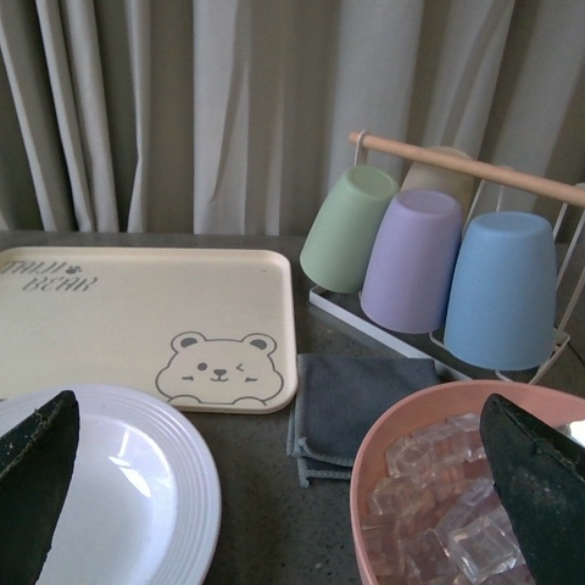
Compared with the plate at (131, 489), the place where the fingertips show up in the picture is higher.
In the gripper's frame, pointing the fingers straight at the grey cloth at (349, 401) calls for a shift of 81 millimetres to the right and 205 millimetres down.
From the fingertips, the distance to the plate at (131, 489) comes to 278 millimetres.
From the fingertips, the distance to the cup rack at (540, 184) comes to 395 millimetres.
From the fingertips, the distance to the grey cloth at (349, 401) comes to 318 millimetres.
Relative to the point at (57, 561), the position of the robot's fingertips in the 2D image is higher.
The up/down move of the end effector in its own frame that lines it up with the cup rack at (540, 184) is 47 millimetres down.
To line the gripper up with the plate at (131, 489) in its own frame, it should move 85 millimetres to the left and 217 millimetres down.
